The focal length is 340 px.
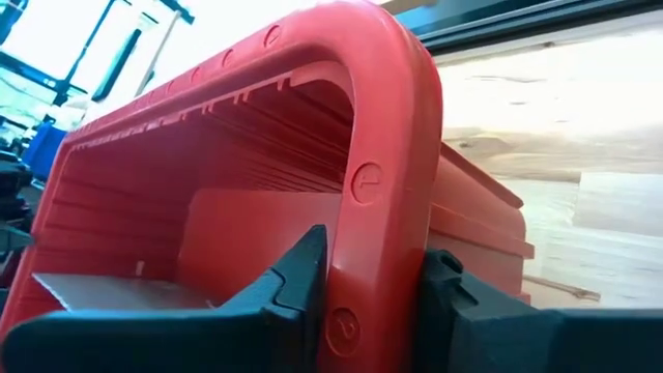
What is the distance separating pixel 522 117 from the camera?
0.32 m

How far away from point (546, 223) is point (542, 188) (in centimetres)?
3.1

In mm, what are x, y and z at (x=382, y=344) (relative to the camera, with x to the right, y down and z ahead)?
(12, 35, 74)

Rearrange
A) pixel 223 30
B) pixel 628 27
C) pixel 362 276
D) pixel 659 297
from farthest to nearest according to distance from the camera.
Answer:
pixel 223 30 > pixel 628 27 > pixel 659 297 > pixel 362 276

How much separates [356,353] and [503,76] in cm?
35.5

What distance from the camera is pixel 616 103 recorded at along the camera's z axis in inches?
10.64

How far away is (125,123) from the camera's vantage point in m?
0.22

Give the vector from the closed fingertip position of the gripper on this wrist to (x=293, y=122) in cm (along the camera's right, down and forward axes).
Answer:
(-2.6, -4.7, 4.3)

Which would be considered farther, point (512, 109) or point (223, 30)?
point (223, 30)

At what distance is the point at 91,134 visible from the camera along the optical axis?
0.27 metres

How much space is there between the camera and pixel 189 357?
3.6 cm

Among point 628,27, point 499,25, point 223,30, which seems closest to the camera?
point 628,27

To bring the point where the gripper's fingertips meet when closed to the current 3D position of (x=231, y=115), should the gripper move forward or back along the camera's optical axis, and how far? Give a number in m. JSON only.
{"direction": "forward", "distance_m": 0.051}

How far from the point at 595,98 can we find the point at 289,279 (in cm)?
32.9

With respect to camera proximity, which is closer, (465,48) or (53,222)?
(53,222)

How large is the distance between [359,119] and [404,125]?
0.01m

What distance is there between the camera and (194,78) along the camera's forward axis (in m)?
0.16

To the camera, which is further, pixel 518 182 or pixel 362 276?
pixel 518 182

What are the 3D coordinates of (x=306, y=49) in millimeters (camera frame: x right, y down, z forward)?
(-7, -45, 112)

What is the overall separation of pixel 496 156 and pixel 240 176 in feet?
0.77

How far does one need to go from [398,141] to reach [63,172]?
0.34 metres

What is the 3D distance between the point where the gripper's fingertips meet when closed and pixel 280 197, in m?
0.17

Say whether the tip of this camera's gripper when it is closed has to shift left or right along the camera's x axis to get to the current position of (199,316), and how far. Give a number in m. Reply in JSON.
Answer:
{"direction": "left", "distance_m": 0.024}

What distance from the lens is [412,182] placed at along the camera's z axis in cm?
8.1

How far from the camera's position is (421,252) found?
0.08 m

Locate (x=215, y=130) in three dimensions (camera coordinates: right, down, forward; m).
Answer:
(-0.061, -0.030, 0.184)

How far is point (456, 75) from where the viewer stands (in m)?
0.39
